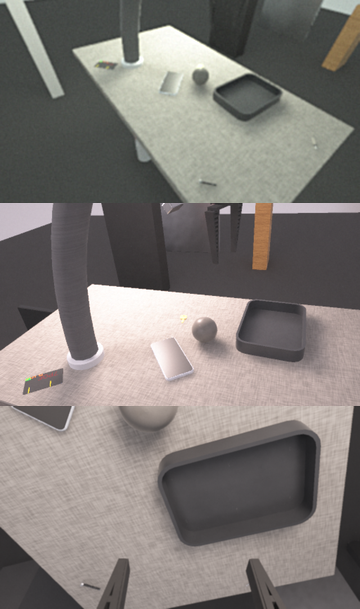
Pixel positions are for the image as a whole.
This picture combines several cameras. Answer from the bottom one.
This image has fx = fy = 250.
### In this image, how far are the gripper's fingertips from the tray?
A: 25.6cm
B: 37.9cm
A: 25.6cm

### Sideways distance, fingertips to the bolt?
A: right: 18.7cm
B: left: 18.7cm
B: left: 18.7cm

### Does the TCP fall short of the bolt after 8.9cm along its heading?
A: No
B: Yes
B: Yes

